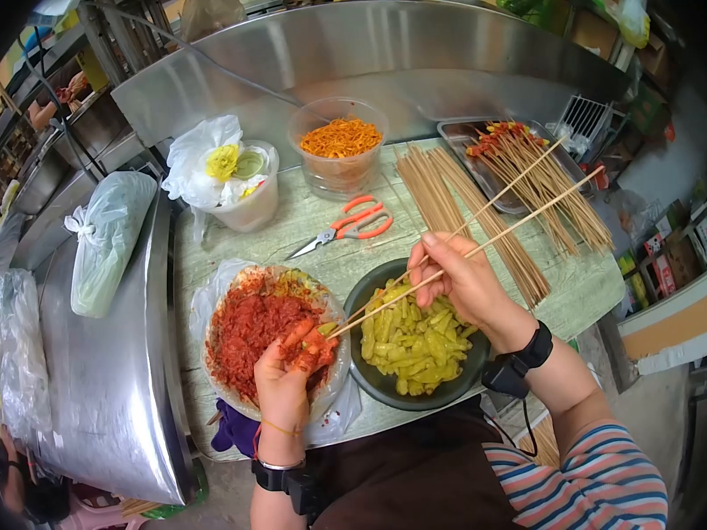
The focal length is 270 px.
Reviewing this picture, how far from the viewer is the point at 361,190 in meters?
0.522

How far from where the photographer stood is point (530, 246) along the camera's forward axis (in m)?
0.472

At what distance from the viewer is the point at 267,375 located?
0.275 metres

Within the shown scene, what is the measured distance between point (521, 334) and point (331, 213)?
0.388m

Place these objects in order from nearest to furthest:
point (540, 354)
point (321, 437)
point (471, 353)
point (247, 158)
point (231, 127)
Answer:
point (540, 354), point (321, 437), point (471, 353), point (231, 127), point (247, 158)

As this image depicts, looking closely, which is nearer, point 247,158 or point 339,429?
point 339,429

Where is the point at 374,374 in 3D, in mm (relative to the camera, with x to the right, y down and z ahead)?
(30, 158, 368)

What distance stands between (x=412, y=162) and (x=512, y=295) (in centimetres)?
34.6

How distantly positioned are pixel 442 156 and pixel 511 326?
0.445m

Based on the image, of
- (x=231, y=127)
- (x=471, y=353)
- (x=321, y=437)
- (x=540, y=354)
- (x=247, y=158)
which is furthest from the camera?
(x=247, y=158)

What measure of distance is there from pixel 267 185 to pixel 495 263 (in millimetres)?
424

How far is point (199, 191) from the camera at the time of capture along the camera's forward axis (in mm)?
362

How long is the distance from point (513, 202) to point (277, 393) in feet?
1.902

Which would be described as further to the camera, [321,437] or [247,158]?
[247,158]

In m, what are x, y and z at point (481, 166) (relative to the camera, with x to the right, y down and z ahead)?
(0.309, -0.243, 0.578)

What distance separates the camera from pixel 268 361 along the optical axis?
283mm

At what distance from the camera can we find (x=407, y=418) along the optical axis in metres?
0.352

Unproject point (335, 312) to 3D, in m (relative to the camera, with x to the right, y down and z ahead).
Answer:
(-0.024, 0.062, 0.355)

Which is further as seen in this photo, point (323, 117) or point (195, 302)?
point (323, 117)

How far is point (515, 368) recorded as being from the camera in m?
0.252

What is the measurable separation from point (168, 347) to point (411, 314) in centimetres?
39.5

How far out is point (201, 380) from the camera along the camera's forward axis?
382 millimetres

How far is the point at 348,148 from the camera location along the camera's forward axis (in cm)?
42.5
